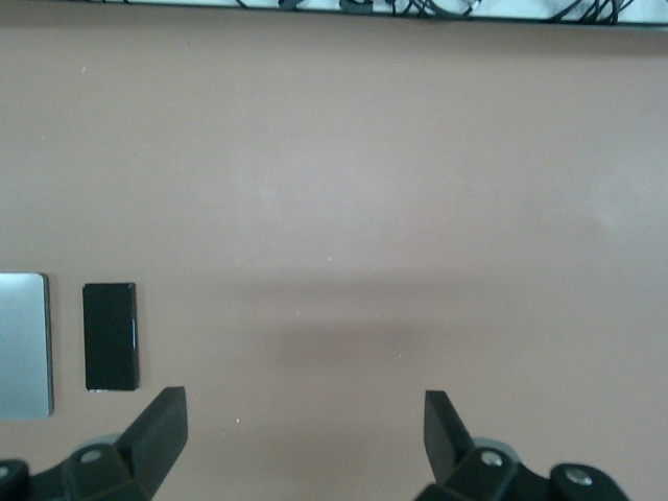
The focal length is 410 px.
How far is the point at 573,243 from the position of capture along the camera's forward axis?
1.963 feet

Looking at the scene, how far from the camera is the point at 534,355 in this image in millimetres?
607

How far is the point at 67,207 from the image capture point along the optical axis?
0.571 m

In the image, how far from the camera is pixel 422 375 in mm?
603

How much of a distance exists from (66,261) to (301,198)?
0.349 metres

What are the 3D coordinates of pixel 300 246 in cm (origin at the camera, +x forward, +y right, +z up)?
(58.6, -5.3, 0.8)

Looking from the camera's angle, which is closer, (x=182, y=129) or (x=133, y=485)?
(x=133, y=485)

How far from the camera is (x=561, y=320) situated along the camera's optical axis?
1.986 ft

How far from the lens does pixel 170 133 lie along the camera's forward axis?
56.9cm

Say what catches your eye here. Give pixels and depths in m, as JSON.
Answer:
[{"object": "phone", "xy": [110, 336], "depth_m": 0.579}]

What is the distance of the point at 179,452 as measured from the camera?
0.458 feet

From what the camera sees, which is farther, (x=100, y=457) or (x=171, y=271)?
(x=171, y=271)

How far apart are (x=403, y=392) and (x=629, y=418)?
1.169 ft

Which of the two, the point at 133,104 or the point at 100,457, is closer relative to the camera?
the point at 100,457

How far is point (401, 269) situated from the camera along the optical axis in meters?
0.592

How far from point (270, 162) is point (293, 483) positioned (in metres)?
0.481

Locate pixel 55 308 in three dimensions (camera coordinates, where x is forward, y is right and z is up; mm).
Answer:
(579, -406, -82)

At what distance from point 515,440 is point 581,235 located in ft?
1.077
